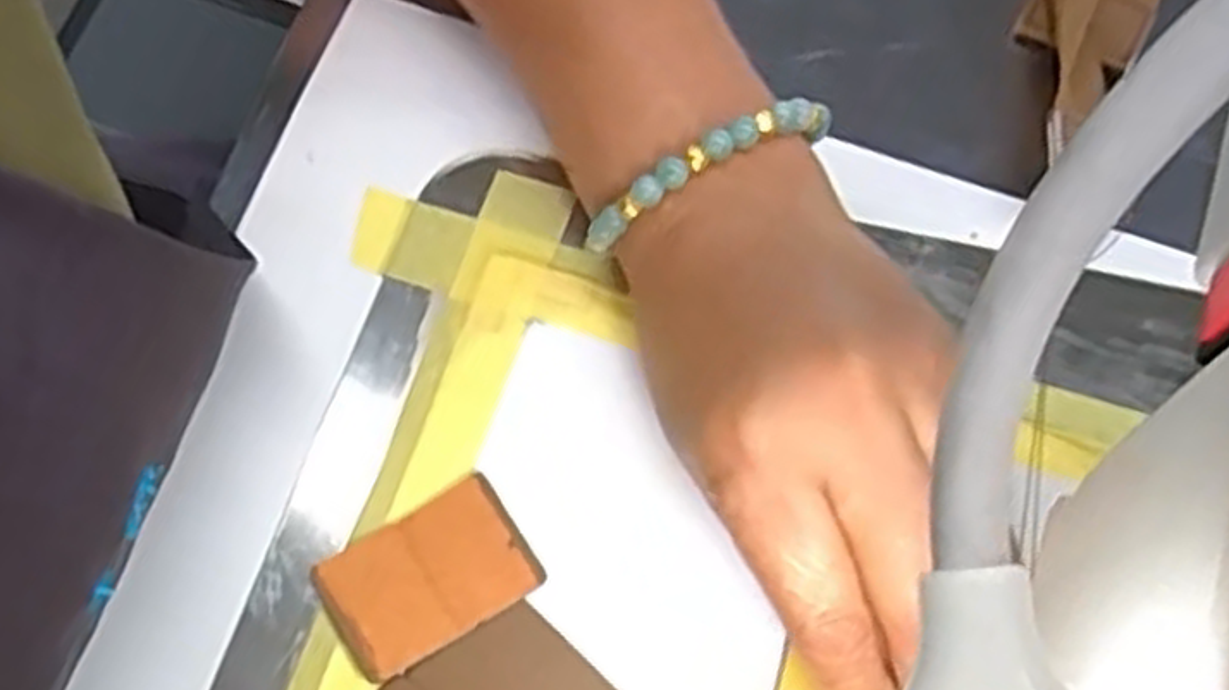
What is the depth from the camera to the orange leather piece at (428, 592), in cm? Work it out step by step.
Edges: (337, 633), (514, 525)
Actual span parallel to the image plane ≈ 5.3 cm
Span in pixels = √((514 - 337)² + (633 - 525)²) = 207 px
Focal length ≈ 1170 px
Distance from the camera = focal length × actual span / span in pixels = 1170 × 5.3 / 207 = 30.0 cm
